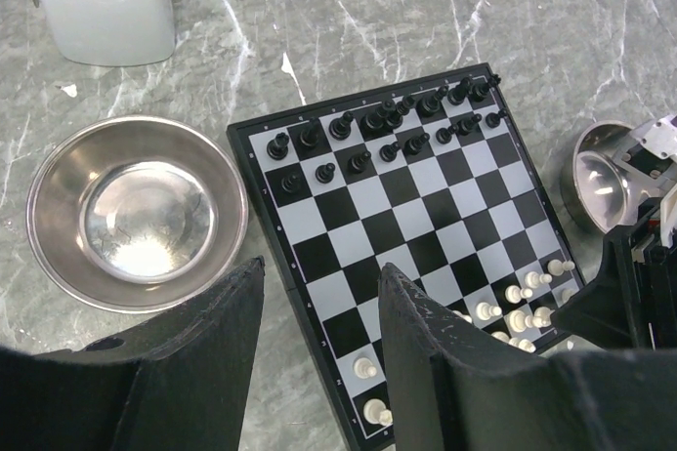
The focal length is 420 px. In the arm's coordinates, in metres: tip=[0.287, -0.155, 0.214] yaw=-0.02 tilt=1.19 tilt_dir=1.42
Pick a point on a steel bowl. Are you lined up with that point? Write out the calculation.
Steel bowl: at (136, 214)
Spot straight below the gripper: (251, 306)
Offset right in the picture ≈ -0.091 m
Offset up in the picture ≈ 0.065 m
Picture right, in the arm's axes = (cos(yaw), sin(yaw)) = (cos(-0.02), sin(-0.02)) = (1.000, -0.020)
Picture up, in the arm's axes = (-sin(yaw), cos(yaw)) = (0.020, 1.000)
Move = offset right * picture right + offset up * picture up = -0.091 * (1.000, -0.020) + 0.065 * (0.020, 1.000) = (-0.090, 0.067) m
New position = tip + move = (0.287, -0.155) + (-0.090, 0.067) = (0.197, -0.088) m
Distance to move = sqrt((-0.090)^2 + 0.067^2) = 0.112 m
Lined up (within 0.02 m)? 0.112 >= 0.02, so no
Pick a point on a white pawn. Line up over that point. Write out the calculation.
White pawn: at (486, 309)
Spot straight below the gripper: (251, 306)
Offset right in the picture ≈ 0.202 m
Offset up in the picture ≈ 0.002 m
Picture right, in the arm's axes = (cos(yaw), sin(yaw)) = (cos(-0.02), sin(-0.02)) = (1.000, -0.020)
Picture up, in the arm's axes = (-sin(yaw), cos(yaw)) = (0.020, 1.000)
Move = offset right * picture right + offset up * picture up = 0.202 * (1.000, -0.020) + 0.002 * (0.020, 1.000) = (0.202, -0.002) m
New position = tip + move = (0.287, -0.155) + (0.202, -0.002) = (0.489, -0.157) m
Distance to move = sqrt(0.202^2 + (-0.002)^2) = 0.202 m
Lined up before moving (within 0.02 m)? 0.202 >= 0.02, so no
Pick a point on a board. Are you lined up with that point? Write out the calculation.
Board: at (444, 212)
Spot straight below the gripper: (251, 306)
Offset right in the picture ≈ 0.164 m
Offset up in the picture ≈ 0.088 m
Picture right, in the arm's axes = (cos(yaw), sin(yaw)) = (cos(-0.02), sin(-0.02)) = (1.000, -0.020)
Picture up, in the arm's axes = (-sin(yaw), cos(yaw)) = (0.020, 1.000)
Move = offset right * picture right + offset up * picture up = 0.164 * (1.000, -0.020) + 0.088 * (0.020, 1.000) = (0.166, 0.085) m
New position = tip + move = (0.287, -0.155) + (0.166, 0.085) = (0.453, -0.070) m
Distance to move = sqrt(0.166^2 + 0.085^2) = 0.186 m
Lined up (within 0.02 m)? 0.186 >= 0.02, so no
